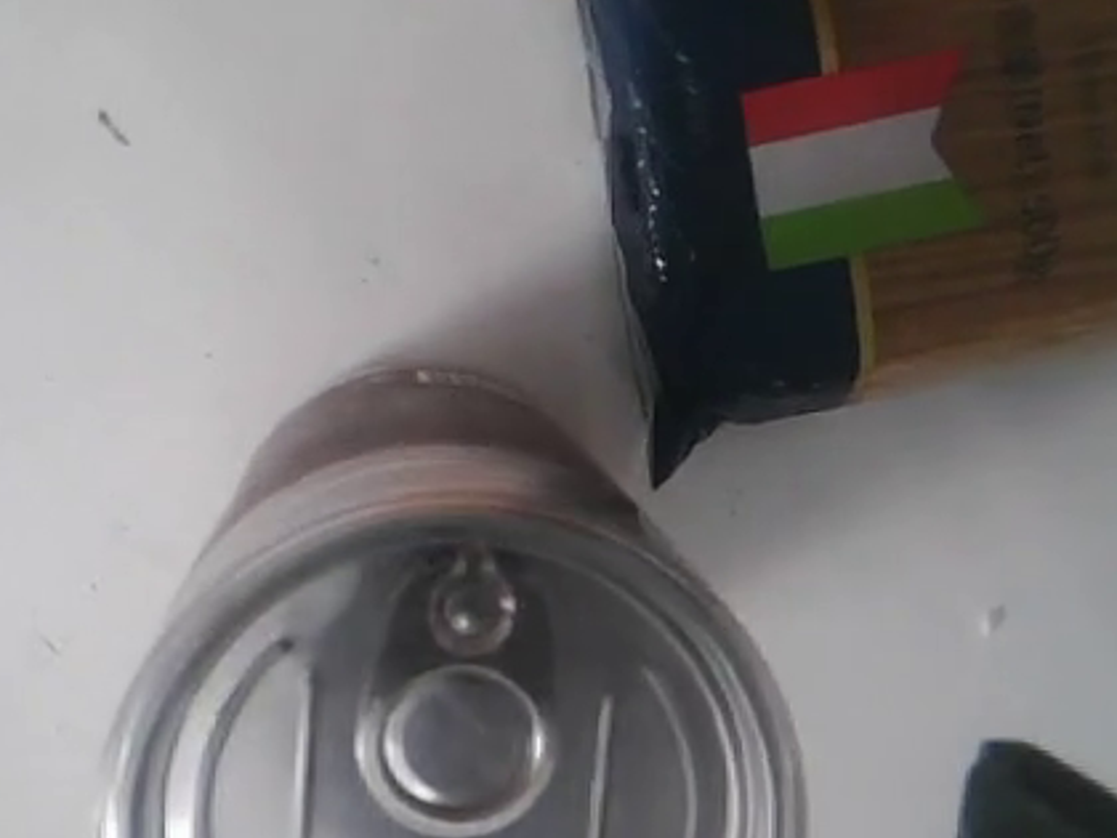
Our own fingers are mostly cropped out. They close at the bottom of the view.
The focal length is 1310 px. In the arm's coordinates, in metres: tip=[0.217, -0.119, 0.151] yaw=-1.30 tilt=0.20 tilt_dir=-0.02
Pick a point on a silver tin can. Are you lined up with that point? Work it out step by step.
Silver tin can: at (456, 812)
Spot straight below the gripper: (448, 758)
Error right in the picture ≈ 0.001 m
Error up in the picture ≈ -0.007 m
Picture right, in the arm's axes = (cos(yaw), sin(yaw)) = (cos(-1.30), sin(-1.30)) = (0.267, -0.964)
Picture up, in the arm's axes = (-sin(yaw), cos(yaw)) = (0.964, 0.267)
Move = error right · picture right + error up · picture up = 0.001 · (0.267, -0.964) + (-0.007) · (0.964, 0.267) = (-0.006, -0.003) m
Goal = tip + move = (0.217, -0.119) + (-0.006, -0.003) = (0.211, -0.122) m
Length of the move = √((-0.006)² + (-0.003)²) = 0.007 m
Lined up (within 0.02 m)? 0.007 < 0.02, so yes
